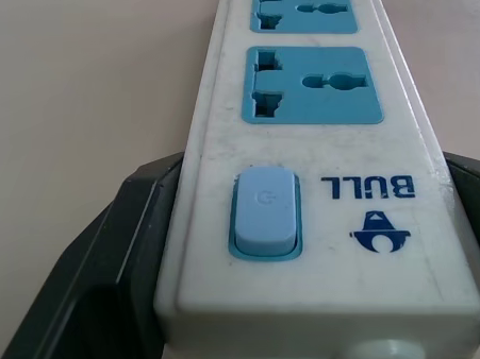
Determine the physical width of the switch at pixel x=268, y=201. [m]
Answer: 0.011
